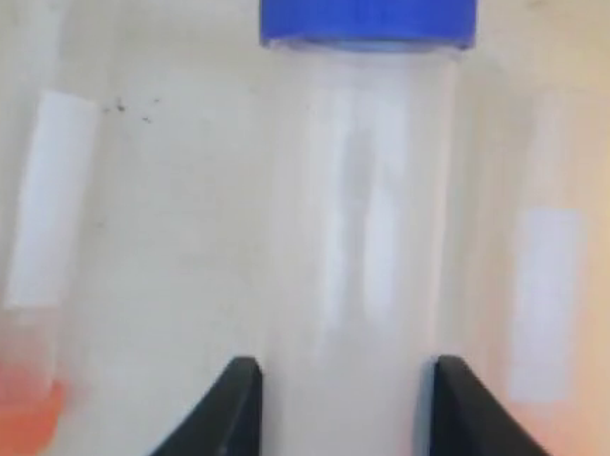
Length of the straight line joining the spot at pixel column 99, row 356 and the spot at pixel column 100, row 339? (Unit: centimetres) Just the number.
0.4
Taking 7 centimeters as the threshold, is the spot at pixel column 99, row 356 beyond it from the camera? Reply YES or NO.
YES
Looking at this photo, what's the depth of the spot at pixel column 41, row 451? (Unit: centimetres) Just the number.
16.7
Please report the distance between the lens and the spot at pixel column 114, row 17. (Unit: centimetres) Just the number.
15.5
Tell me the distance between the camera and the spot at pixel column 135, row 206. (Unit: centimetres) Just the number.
16.1
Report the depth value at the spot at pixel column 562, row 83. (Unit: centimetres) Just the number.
15.5
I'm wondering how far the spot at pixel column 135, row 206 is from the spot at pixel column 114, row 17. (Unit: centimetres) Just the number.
4.2
